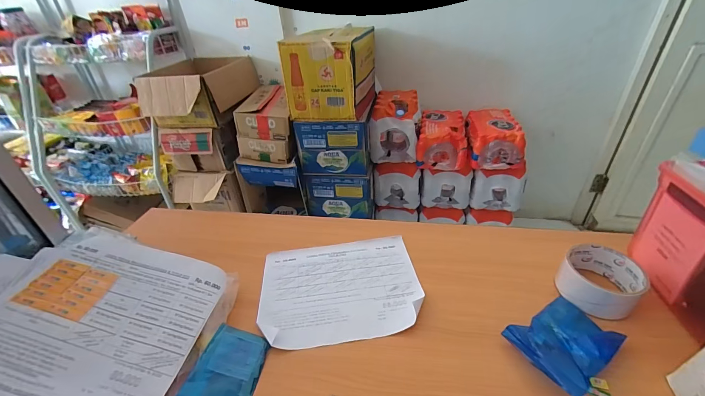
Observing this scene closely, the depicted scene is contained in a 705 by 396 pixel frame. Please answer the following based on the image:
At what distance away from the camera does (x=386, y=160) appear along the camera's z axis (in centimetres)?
131.7

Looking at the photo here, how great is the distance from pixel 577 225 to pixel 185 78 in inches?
76.45

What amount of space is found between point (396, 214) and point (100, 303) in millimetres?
1201

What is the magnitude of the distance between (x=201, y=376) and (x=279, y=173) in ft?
3.373

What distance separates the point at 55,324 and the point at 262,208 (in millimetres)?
1149

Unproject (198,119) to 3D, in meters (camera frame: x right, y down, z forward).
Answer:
(-0.624, -0.318, 1.249)

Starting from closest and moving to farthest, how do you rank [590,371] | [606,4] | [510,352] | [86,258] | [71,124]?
[590,371], [510,352], [86,258], [606,4], [71,124]

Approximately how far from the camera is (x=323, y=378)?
333 millimetres

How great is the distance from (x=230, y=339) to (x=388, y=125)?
3.385 feet

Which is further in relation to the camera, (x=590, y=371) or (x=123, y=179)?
(x=123, y=179)

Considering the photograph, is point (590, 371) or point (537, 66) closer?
point (590, 371)

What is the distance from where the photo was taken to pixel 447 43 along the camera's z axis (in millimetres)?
1549

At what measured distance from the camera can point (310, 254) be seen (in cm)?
48.3

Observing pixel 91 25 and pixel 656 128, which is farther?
pixel 91 25

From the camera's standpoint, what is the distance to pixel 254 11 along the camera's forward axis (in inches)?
55.75

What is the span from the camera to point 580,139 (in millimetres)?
1461

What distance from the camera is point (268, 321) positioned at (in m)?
0.382

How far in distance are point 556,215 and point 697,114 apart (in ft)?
2.165

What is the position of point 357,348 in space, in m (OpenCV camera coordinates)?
(0.006, 0.173, 0.354)

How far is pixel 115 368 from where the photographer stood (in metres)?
0.312

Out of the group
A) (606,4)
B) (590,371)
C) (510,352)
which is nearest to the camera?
(590,371)

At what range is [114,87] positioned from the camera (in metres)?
1.828

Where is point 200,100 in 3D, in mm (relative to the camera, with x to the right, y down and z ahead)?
(-594, -383, 1205)
